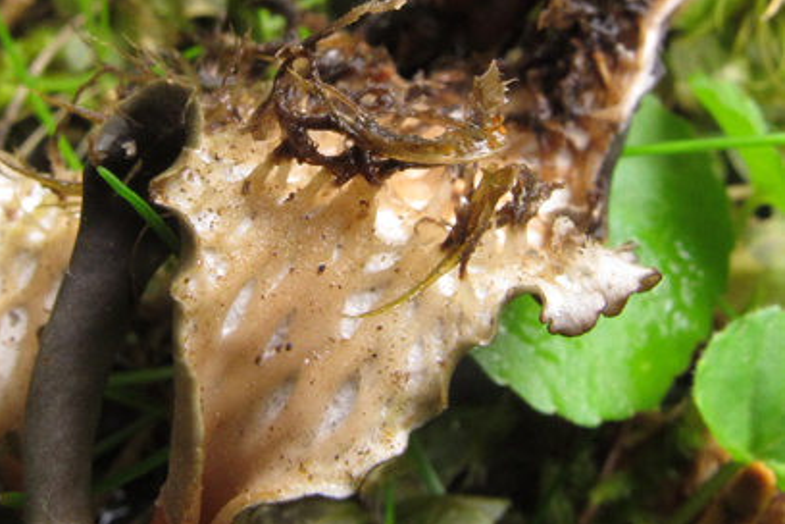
> How far is point <695, 29> to the heart-shaped leaf seen at <653, 320>?
roughly 4.0 cm
> How far is point <4, 390> to point <601, 2>?
roughly 5.2 cm
> Point <695, 29> closer than point <616, 89>? (Y/N)
N
